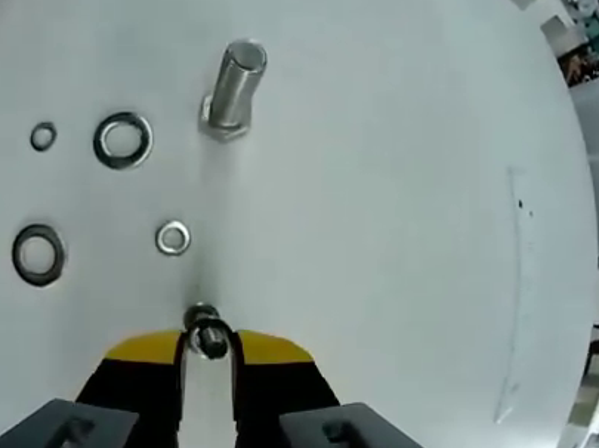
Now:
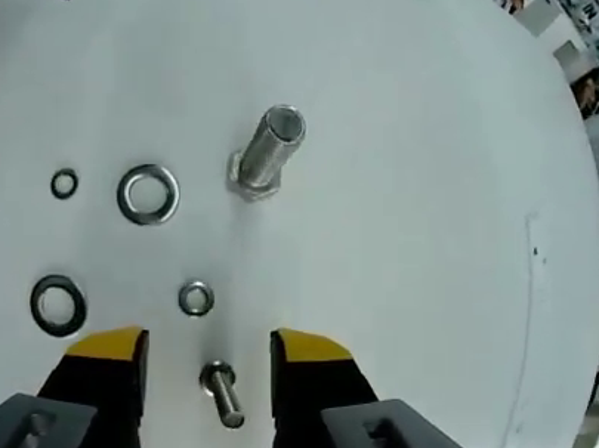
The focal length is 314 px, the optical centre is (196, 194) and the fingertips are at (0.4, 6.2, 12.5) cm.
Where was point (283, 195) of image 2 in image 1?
[254, 136]
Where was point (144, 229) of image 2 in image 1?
[119, 174]
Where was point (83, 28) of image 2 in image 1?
out of view
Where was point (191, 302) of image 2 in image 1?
[169, 243]
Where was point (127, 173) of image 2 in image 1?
[103, 122]
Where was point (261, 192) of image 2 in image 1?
[232, 132]
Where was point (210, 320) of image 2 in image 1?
[187, 260]
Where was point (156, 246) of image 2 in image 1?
[130, 188]
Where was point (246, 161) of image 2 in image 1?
[215, 102]
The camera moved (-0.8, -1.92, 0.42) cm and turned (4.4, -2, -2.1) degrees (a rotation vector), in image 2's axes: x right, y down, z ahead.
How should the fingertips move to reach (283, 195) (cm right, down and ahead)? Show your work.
Same point in image 1: (254, 136)
Lens distortion: small
Corrected for the turn = (254, 136) rotated by (-4.4, 2, 2.1) degrees = (266, 163)
Parallax in y = 163 - 195 = -32 px
Pixels from centre = 163 - 194 = -31 px
Depth = (focal length * move down - pixels from centre * move ahead) / parallax = (314 * (-1.92) - (-31) * 0.42) / (-32) = (-602.88 - (-13.02)) / (-32) = -589.86 / (-32) = 18.4 cm
Right of the camera = (x - centre x) * depth / focal length = (283 - 196) * 18.4 / 314 = 5.1 cm
Down from the camera = (y - centre y) * depth / focal length = (195 - 194) * 18.4 / 314 = 0.1 cm
From the fingertips = (right, down, depth) - fingertips = (5.1, 0.1, 18.4) - (0.4, 6.2, 12.5) = (4.7, -6.1, 5.9) cm
Between the fingers? no
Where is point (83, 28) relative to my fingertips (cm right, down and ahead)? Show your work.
Same point in image 1: out of view, so can't triangulate
Estimated depth ≈ 20.8 cm
Right of the camera ≈ -8.7 cm
Down from the camera ≈ -12.9 cm
From the fingertips = (right, down, depth) - fingertips = (-8.7, -12.9, 20.8) - (0.4, 6.2, 12.5) = (-9.1, -19.1, 8.3) cm
Between the fingers? no
